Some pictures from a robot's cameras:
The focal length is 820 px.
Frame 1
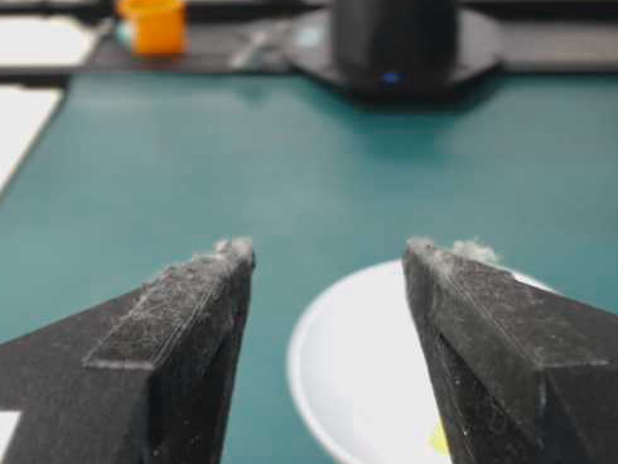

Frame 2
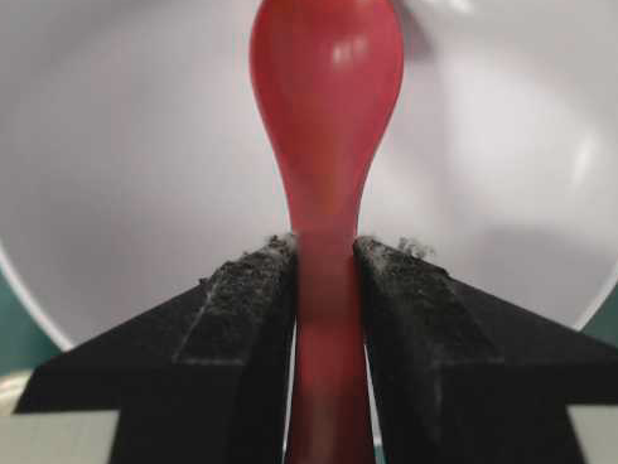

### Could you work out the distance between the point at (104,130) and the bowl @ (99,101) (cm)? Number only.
0.8

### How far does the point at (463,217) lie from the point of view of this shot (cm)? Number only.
22.4

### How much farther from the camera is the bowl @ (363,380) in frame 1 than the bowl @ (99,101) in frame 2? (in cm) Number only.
23.8

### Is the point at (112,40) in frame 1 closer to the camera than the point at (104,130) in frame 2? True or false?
False

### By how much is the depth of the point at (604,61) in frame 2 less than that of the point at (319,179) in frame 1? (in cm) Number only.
47.1

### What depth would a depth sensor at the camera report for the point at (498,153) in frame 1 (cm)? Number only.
68.2

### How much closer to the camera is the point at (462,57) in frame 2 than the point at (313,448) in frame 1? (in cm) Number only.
22.4

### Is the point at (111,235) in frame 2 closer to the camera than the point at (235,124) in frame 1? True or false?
True

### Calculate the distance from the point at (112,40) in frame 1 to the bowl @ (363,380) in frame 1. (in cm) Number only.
55.0

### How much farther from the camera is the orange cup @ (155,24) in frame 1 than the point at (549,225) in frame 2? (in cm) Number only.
60.3

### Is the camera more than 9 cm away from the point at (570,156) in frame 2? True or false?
True

